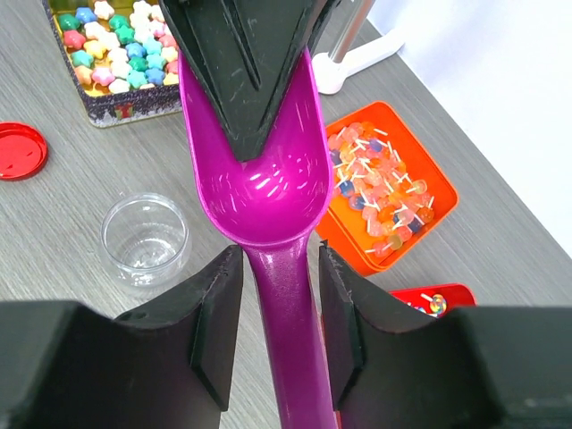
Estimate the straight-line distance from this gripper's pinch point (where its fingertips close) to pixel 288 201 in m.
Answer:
0.025

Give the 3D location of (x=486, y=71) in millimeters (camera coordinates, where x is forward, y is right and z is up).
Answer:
(539, 310, 223)

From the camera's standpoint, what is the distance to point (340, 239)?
1.368 ft

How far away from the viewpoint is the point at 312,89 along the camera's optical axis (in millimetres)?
152

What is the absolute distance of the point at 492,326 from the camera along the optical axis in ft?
0.110

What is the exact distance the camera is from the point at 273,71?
0.148 metres

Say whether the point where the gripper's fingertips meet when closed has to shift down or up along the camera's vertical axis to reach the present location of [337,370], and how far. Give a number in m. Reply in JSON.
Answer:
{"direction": "down", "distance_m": 0.026}

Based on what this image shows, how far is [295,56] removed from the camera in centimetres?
14.5

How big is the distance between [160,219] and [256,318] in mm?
155

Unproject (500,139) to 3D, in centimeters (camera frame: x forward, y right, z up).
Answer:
(57.8, 35.4, 12.4)

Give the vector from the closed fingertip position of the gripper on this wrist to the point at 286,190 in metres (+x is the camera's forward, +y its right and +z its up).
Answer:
(0.012, 0.002, 0.029)

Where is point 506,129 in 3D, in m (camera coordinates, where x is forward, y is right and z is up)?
(0.563, 0.355, 0.138)

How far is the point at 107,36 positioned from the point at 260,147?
1.276 feet

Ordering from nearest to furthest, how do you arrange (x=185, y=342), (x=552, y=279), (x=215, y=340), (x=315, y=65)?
(x=185, y=342)
(x=215, y=340)
(x=315, y=65)
(x=552, y=279)

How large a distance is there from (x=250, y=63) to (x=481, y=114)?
56.0 cm

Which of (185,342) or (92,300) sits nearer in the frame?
(185,342)

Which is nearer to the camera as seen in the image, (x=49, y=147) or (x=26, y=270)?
(x=26, y=270)

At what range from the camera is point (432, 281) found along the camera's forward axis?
1.589 feet

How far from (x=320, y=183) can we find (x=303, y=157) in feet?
0.063

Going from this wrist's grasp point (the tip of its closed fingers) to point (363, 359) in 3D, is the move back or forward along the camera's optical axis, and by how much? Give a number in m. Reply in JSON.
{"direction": "back", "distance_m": 0.080}

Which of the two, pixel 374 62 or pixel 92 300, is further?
pixel 374 62

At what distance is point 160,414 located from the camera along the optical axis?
0.202 ft

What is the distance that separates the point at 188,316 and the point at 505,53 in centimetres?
61.1

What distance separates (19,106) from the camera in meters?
0.385

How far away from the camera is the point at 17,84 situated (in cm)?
39.2

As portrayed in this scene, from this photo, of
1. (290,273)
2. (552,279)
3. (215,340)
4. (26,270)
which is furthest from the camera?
(552,279)

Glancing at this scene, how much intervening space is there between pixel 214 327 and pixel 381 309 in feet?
0.138
